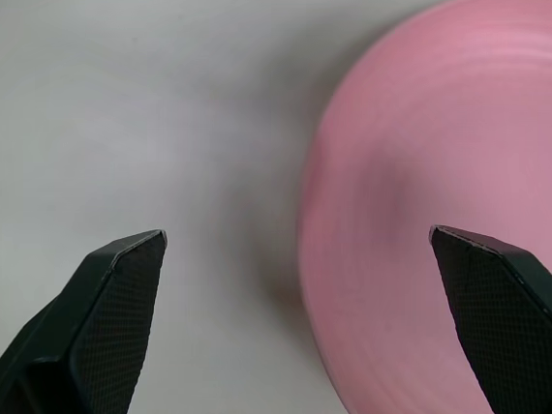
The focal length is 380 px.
Query: Out of the surface at 364,381 and the surface at 523,27, which is closer in?
Result: The surface at 364,381.
Query: Out of the surface at 241,47 and the surface at 501,245, which is closer in?
Result: The surface at 501,245.
Query: How much distance lies between the surface at 225,210 and the surface at 501,245, point to point?
Result: 4.0 inches.
Query: Would you say the surface at 225,210 lies more than 3.7 inches from where the camera is?
Result: Yep.
Query: Camera-to-surface at 262,133 range?
Result: 6.4 inches.
Query: Need depth of the surface at 460,62 from the camera.
Result: 6.7 inches.
Query: How far is the surface at 262,133 away from the surface at 460,62?
Result: 3.7 inches.
Query: What's the length of the vector from the surface at 364,381 to the surface at 241,47?
Result: 5.8 inches.
